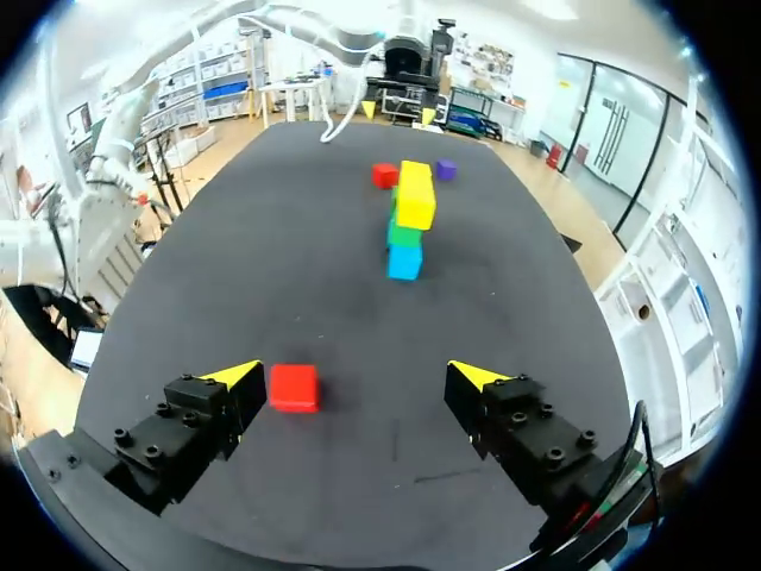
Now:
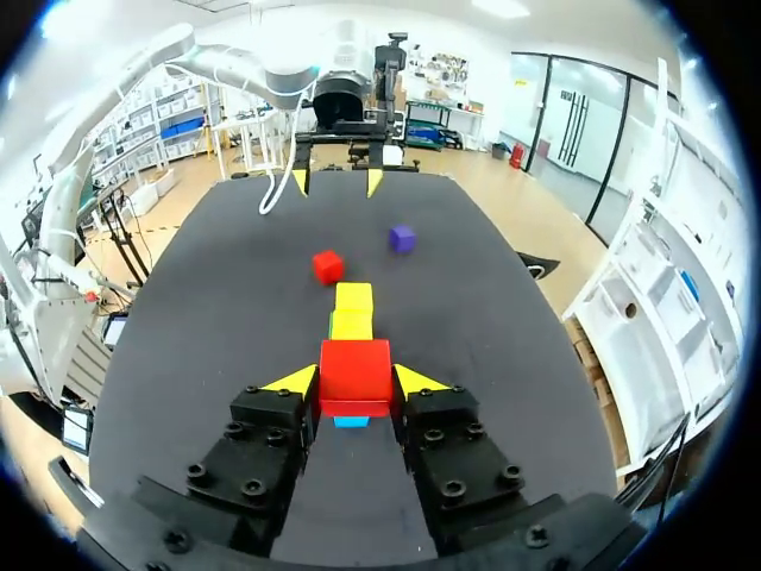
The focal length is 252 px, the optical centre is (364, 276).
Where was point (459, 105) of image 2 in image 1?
[502, 97]
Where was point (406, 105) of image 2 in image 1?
[450, 90]
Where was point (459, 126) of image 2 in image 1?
[500, 118]
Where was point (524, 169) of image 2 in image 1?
[560, 170]
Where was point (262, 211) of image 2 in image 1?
[323, 139]
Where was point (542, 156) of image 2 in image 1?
[579, 161]
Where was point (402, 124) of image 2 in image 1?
[445, 108]
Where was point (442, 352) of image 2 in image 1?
[477, 247]
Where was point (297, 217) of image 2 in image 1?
[354, 148]
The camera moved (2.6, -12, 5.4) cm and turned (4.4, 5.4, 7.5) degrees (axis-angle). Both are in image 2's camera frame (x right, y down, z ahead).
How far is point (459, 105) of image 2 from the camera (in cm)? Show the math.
In image 1: (502, 97)
Lens distortion: too large to triangulate
Depth ≈ 358.8 cm
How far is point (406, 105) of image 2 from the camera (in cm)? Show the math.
In image 1: (450, 90)
Lens distortion: too large to triangulate
Depth ≈ 320.4 cm
